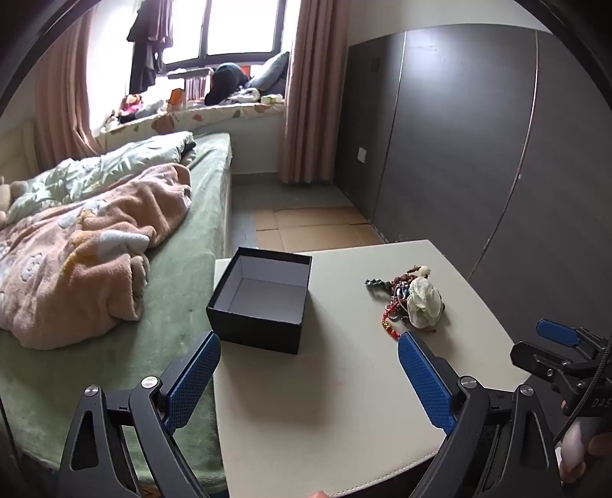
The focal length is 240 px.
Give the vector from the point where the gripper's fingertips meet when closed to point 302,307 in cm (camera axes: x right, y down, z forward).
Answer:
(-0.7, 2.1, 18.8)

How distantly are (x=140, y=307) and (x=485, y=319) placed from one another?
54.7cm

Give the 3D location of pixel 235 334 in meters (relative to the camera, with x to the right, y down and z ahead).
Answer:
(-0.082, 0.077, 0.250)

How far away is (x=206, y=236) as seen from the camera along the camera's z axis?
0.439 meters

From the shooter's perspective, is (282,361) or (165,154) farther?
(165,154)

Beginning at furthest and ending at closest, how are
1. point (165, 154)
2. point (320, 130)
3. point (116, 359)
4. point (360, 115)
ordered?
1. point (320, 130)
2. point (360, 115)
3. point (165, 154)
4. point (116, 359)

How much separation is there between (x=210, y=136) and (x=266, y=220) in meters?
0.678

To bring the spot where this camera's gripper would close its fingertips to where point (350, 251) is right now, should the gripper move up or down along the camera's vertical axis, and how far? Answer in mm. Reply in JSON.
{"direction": "up", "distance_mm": 61}

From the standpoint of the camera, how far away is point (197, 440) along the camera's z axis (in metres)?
0.169

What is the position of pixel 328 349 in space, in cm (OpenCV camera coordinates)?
(2.5, 10.0, 27.2)

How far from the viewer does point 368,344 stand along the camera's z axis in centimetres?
28.0

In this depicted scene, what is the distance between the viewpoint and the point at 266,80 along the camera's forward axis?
140.5 centimetres

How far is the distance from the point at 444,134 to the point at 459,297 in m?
0.717

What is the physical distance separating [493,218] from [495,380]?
578 mm

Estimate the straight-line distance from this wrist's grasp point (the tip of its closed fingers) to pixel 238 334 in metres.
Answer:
0.146

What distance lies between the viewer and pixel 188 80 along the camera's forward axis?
153.0cm

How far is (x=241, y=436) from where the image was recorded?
180 millimetres

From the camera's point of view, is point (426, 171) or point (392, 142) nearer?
point (426, 171)

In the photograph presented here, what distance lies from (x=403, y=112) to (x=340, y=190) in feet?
2.969

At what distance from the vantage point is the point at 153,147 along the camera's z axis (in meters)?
0.675

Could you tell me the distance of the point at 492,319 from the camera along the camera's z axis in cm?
30.6

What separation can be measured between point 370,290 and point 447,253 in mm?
650

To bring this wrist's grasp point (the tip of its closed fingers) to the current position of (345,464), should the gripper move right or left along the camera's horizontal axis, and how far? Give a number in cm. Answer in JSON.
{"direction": "right", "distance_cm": 3.6}

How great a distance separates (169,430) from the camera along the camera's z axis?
5.1 centimetres

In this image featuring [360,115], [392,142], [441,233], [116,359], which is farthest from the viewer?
[360,115]

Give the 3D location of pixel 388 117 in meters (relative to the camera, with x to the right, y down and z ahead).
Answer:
(0.426, -0.785, 1.012)

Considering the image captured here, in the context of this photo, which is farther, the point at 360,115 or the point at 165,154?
the point at 360,115
